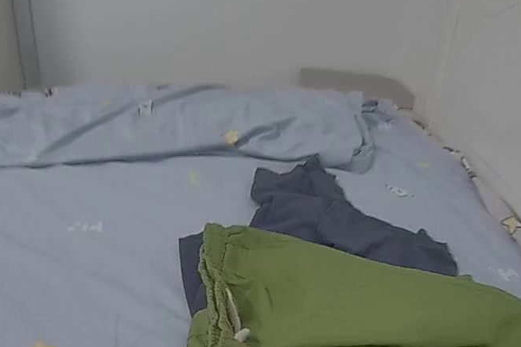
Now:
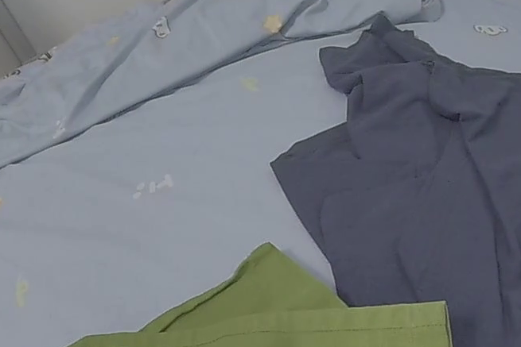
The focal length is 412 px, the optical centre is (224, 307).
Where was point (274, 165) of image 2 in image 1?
[181, 241]
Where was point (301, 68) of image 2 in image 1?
[237, 178]
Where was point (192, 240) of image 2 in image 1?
[98, 275]
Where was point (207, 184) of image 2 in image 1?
[126, 239]
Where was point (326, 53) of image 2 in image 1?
[260, 173]
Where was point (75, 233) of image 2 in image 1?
[11, 240]
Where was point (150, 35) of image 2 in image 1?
[134, 110]
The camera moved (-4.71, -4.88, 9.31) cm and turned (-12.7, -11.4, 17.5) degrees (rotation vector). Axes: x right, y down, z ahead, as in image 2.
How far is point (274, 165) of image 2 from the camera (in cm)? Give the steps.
Match in image 1: (181, 241)
Lens distortion: too large to triangulate
Depth by eye ≈ 41.8 cm
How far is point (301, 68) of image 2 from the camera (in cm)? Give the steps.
Match in image 1: (237, 178)
Lens distortion: too large to triangulate
Depth by eye ≈ 53.1 cm
